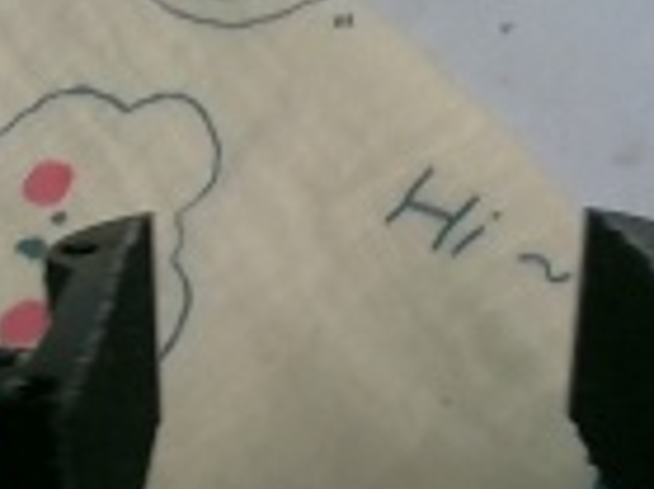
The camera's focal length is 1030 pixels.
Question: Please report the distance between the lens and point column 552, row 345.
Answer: Depth: 136 mm.

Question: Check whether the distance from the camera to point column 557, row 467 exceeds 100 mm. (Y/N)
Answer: Y

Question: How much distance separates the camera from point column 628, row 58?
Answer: It's roughly 161 mm from the lens.

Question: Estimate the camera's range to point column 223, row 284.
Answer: 149 mm from the camera.

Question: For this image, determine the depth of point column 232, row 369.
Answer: Depth: 141 mm.

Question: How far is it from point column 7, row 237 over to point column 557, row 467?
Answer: Roughly 90 mm.

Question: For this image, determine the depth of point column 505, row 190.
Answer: It's about 149 mm away.

